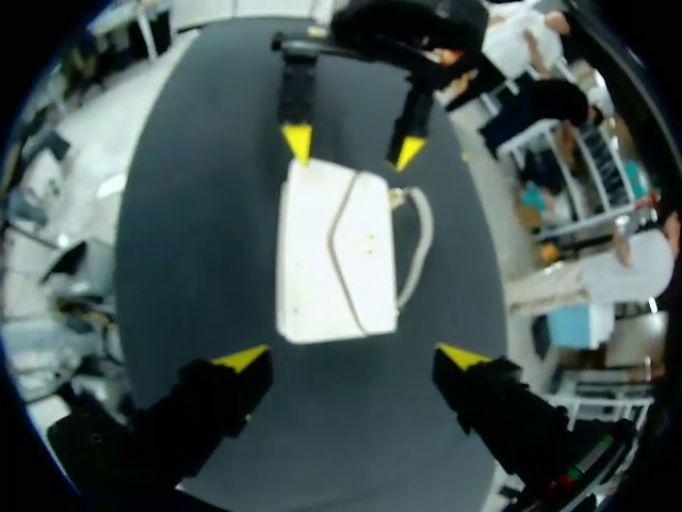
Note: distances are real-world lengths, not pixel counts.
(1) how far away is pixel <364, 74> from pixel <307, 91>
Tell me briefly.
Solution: Roughly 16.4 inches in a straight line.
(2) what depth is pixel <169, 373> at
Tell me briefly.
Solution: About 7.3 inches.
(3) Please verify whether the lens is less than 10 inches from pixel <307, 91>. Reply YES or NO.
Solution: YES
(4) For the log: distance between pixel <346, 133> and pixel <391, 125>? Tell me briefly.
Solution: Roughly 4.4 inches.
